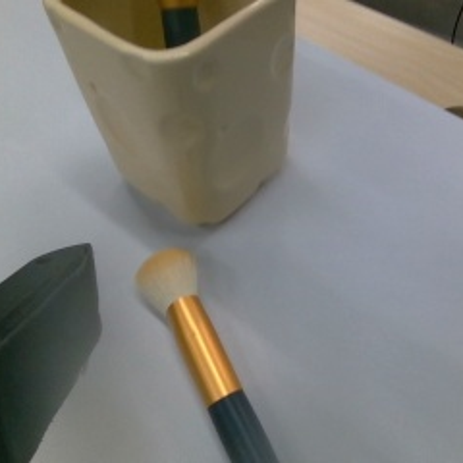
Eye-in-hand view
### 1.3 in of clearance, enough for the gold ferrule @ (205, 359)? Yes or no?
yes

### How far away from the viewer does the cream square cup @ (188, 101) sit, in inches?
6

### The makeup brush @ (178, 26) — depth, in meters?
0.19

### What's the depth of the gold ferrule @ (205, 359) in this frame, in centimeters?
17

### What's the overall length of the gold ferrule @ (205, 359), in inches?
2

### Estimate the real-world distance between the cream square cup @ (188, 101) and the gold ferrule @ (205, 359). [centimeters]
10

